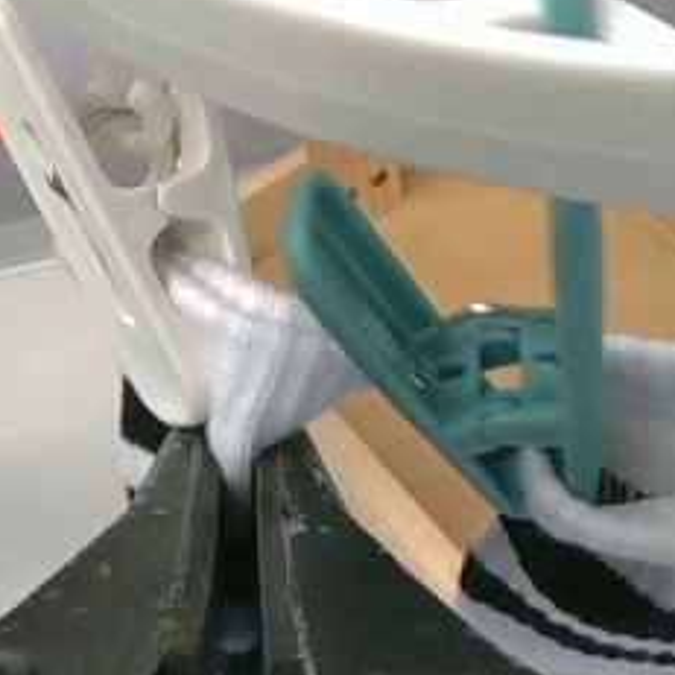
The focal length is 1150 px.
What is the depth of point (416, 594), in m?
0.09
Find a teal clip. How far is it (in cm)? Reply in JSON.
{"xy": [495, 352], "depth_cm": 12.0}
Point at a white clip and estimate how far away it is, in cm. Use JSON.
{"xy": [106, 206], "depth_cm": 12.2}
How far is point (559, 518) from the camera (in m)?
0.12
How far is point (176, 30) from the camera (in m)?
0.10
